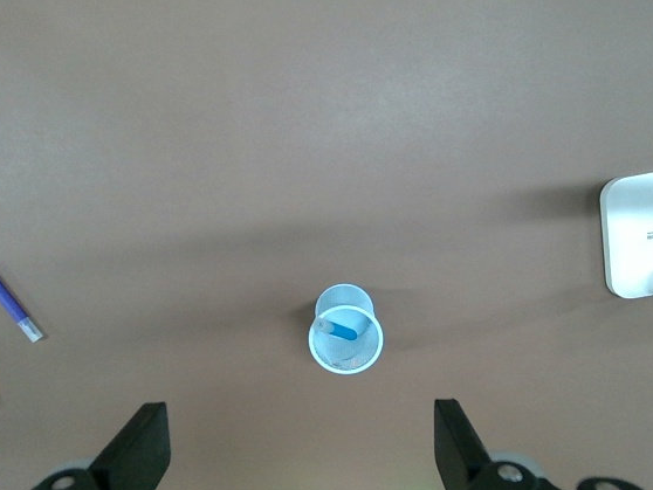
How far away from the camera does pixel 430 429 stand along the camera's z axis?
674mm

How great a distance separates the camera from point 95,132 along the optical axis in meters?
0.60

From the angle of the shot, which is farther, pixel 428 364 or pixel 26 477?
pixel 26 477

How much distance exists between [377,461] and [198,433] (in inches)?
10.80

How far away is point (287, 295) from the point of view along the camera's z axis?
63.8cm

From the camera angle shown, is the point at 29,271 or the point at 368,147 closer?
the point at 368,147

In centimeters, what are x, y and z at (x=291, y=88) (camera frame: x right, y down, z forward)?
(-4.5, -20.3, 58.5)

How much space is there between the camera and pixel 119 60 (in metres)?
0.58

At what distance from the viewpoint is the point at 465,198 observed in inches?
23.92

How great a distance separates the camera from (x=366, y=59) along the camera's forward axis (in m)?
0.58

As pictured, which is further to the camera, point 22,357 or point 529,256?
point 22,357

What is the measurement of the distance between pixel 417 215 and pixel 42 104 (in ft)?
1.70

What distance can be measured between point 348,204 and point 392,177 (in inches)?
2.73

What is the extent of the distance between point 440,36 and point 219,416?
2.012ft

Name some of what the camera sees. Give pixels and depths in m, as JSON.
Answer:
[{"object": "blue cup", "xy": [346, 343], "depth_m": 0.613}]

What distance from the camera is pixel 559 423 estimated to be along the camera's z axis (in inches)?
26.29

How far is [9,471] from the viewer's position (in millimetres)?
702

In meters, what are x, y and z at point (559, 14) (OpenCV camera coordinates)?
(0.294, -0.291, 0.561)
